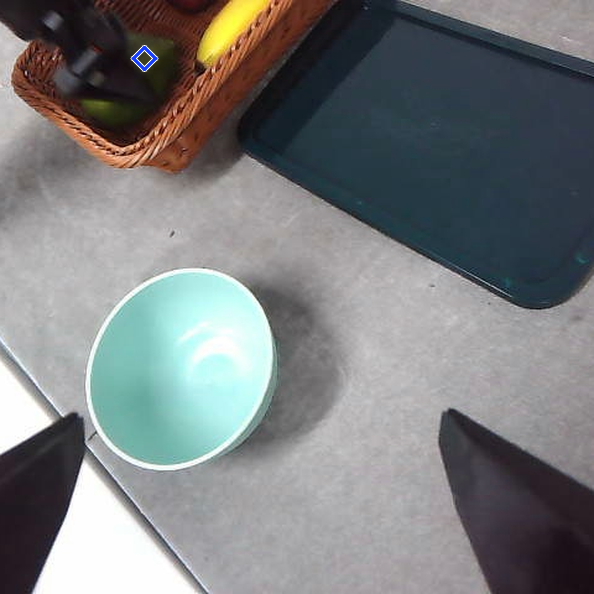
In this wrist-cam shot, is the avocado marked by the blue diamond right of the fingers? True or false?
False.
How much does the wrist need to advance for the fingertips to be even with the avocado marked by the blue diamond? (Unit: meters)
0.385 m.
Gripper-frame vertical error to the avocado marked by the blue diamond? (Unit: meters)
Up: 0.087 m.
